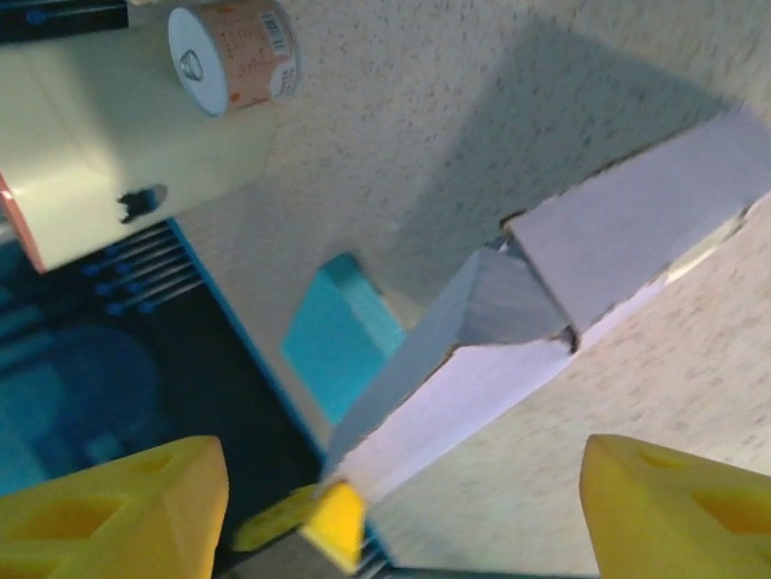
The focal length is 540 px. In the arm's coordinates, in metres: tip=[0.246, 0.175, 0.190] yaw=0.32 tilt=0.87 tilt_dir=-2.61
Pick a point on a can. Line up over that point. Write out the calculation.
Can: at (234, 46)
Spot straight below the gripper: (600, 309)
Offset right in the picture ≈ -0.307 m
Offset up in the picture ≈ -0.006 m (measured in the arm's xy plane; from this camera angle, the point appears above the landing spot)
Picture right, in the arm's axes = (cos(yaw), sin(yaw)) = (cos(0.32), sin(0.32)) = (0.949, 0.315)
Picture up, in the arm's axes = (-sin(yaw), cos(yaw)) = (-0.315, 0.949)
Move = offset right × picture right + offset up × picture up = -0.307 × (0.949, 0.315) + (-0.006) × (-0.315, 0.949) = (-0.289, -0.102) m
Goal = tip + move = (0.246, 0.175) + (-0.289, -0.102) = (-0.043, 0.073) m
Distance to move = √((-0.289)² + (-0.102)²) = 0.306 m
Lined up before the move (within 0.02 m)? 0.306 ≥ 0.02, so no
